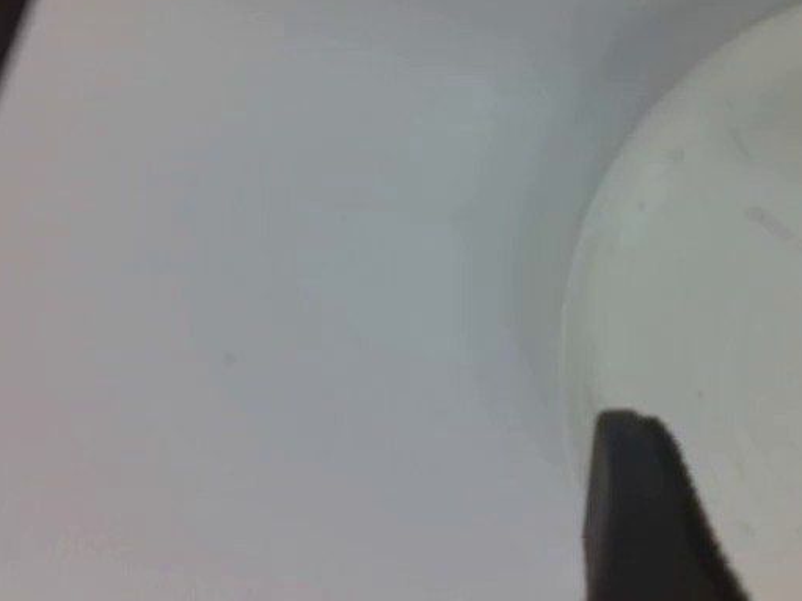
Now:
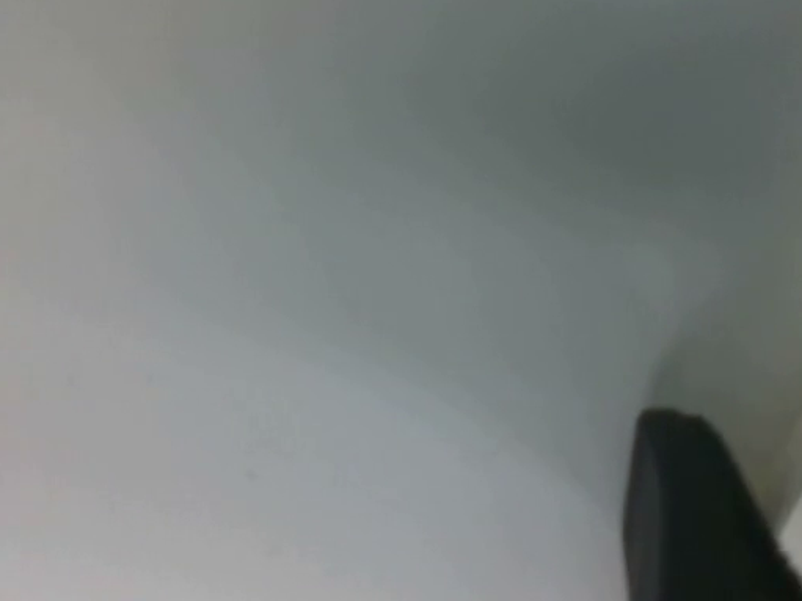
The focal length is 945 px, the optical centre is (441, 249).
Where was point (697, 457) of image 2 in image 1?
on the gripper
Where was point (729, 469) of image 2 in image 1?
on the gripper
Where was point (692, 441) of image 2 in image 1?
on the gripper
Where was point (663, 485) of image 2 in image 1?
on the gripper
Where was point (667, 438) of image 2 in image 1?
on the gripper
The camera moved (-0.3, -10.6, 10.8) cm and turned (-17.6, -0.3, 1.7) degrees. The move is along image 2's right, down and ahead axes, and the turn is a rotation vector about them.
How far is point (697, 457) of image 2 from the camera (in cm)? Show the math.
Match in image 1: it moves with the camera, so can't triangulate
Estimated depth ~ 9.5 cm
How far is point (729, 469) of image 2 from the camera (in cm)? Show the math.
Match in image 1: it moves with the camera, so can't triangulate
Estimated depth ~ 9.3 cm
